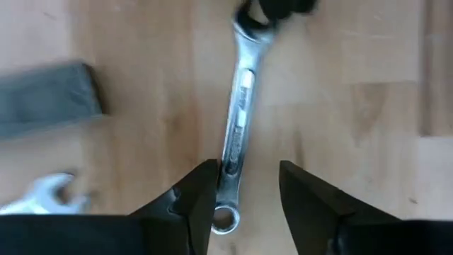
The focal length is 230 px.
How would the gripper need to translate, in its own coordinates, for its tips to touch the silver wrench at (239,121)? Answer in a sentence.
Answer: The displacement from the fingertips to the silver wrench at (239,121) in the end-effector frame is 0.5 cm to the left, 2.0 cm up and 1.1 cm forward.
